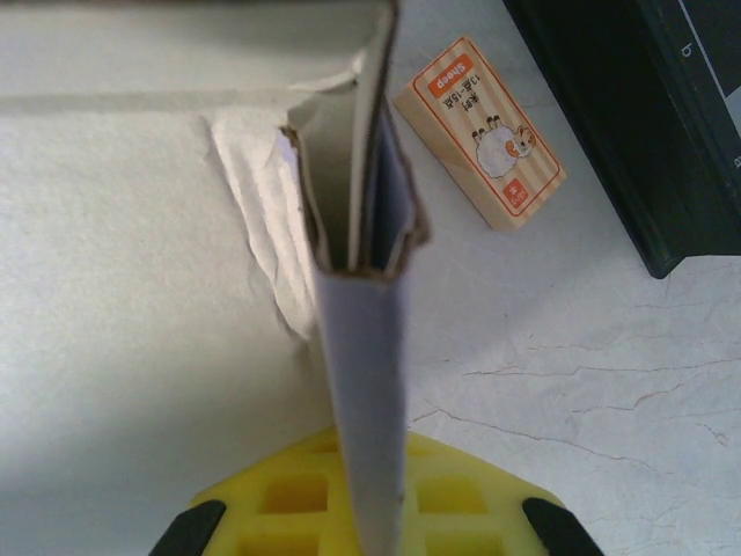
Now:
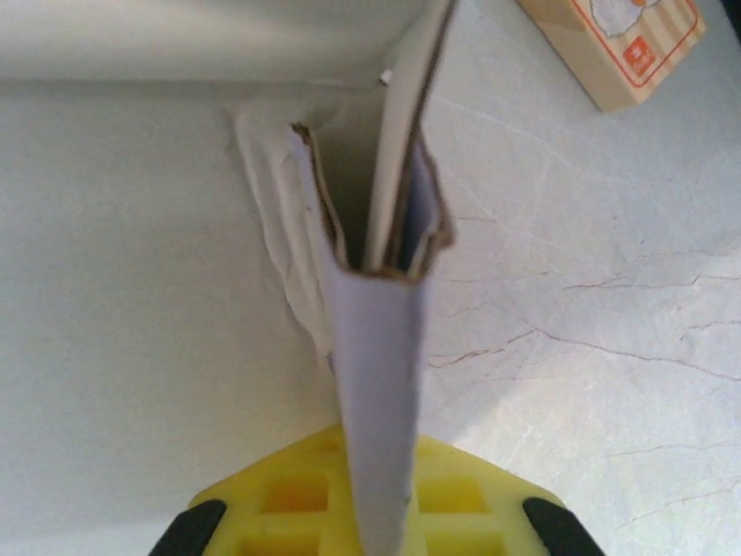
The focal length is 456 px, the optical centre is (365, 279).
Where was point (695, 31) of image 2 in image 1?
[558, 177]
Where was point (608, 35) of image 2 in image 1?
[491, 176]
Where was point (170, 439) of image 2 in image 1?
[96, 503]
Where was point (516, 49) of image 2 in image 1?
[424, 178]
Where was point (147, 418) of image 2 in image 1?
[76, 482]
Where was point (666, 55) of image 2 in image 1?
[536, 193]
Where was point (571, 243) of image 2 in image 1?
[469, 336]
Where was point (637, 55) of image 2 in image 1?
[514, 192]
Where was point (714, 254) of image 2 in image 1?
[591, 349]
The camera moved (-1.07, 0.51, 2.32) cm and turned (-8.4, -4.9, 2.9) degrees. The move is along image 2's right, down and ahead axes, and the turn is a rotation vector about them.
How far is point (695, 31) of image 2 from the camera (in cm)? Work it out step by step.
Same point in image 1: (558, 177)
Lens distortion: small
Corrected for the turn = (558, 177) rotated by (8.4, 4.9, -2.9) degrees = (609, 86)
Shift in x = 609 - 695 = -86 px
Pixels from centre = 609 - 365 = 244 px
Depth = (focal length * move right - pixels from centre * move ahead) / shift = (456 * (-1.07) - 244 * 2.32) / (-86) = (-487.92 - 566.08) / (-86) = -1054 / (-86) = 12.3 cm
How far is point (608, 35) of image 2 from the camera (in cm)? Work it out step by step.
Same point in image 1: (491, 176)
Lens distortion: small
Corrected for the turn = (491, 176) rotated by (8.4, 4.9, -2.9) degrees = (534, 91)
Shift in x = 534 - 608 = -74 px
Pixels from centre = 534 - 365 = 169 px
Depth = (focal length * move right - pixels from centre * move ahead) / shift = (456 * (-1.07) - 169 * 2.32) / (-74) = (-487.92 - 392.08) / (-74) = -880 / (-74) = 11.9 cm
